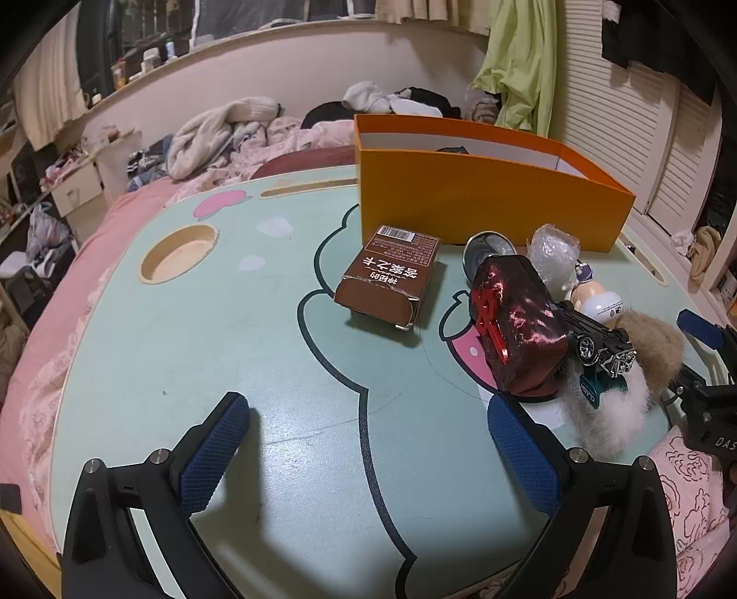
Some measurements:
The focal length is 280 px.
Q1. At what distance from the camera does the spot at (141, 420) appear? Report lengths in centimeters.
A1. About 11.5 centimeters.

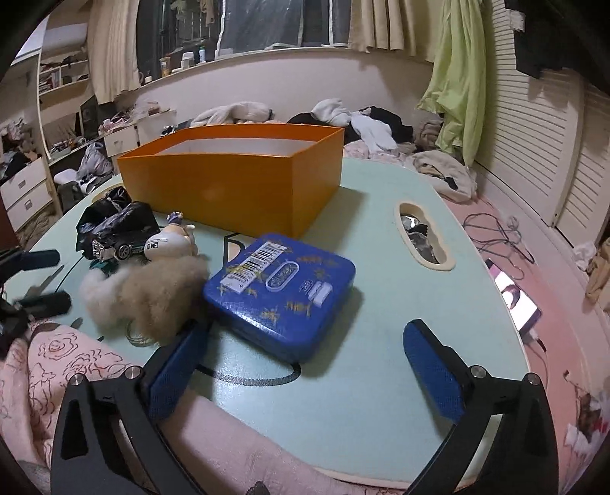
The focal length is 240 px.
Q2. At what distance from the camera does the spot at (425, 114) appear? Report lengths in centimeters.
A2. About 96.7 centimeters.

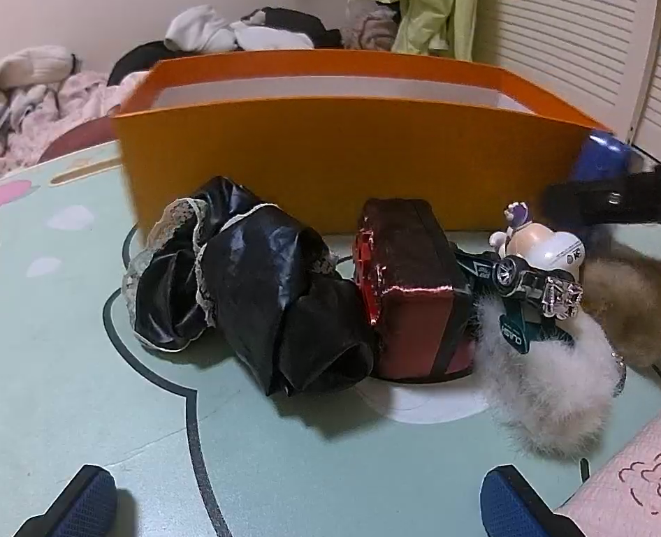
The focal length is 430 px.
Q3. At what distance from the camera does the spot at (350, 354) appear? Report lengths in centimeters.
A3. About 11.4 centimeters.

